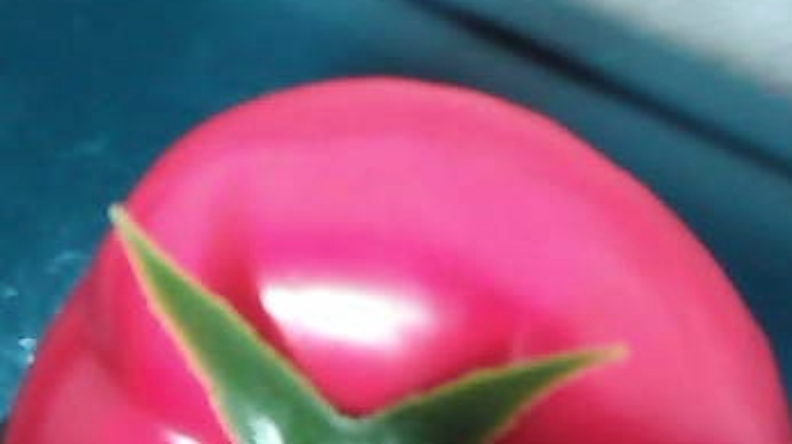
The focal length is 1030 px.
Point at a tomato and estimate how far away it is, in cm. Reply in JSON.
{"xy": [413, 236], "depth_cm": 8.8}
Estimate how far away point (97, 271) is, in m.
0.095
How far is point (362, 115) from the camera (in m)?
0.095
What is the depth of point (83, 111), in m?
0.174
